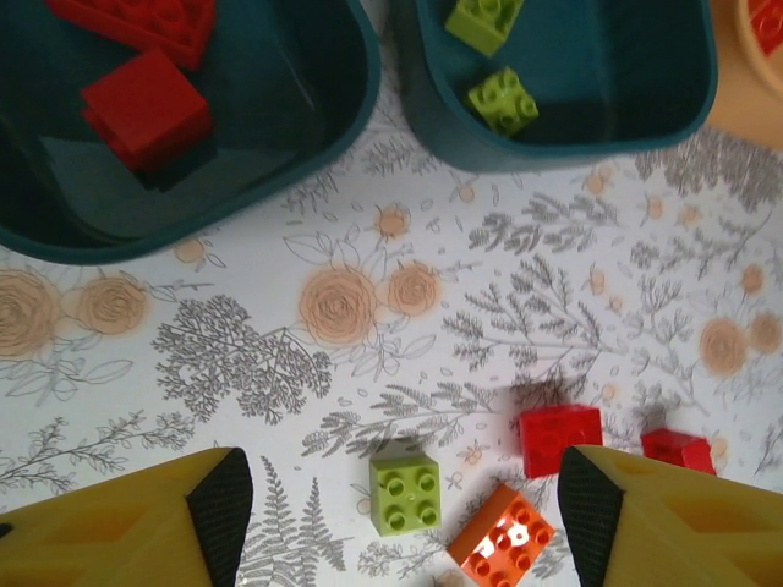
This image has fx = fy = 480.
- If a robot asked for the leftmost of the red lego seen at (556, 428) and the green brick seen at (404, 483) picked the red lego seen at (556, 428), did it make a mistake?
(A) no (B) yes
- B
- Suppose a robot drags the red lego seen at (556, 428) a little to the right. Relative to the image, is that away from the centre or toward the centre?
(A) away from the centre (B) toward the centre
- A
- Swiping the orange brick seen at (498, 544) away from the gripper: left or right, from the camera's view?
(A) left (B) right
- B
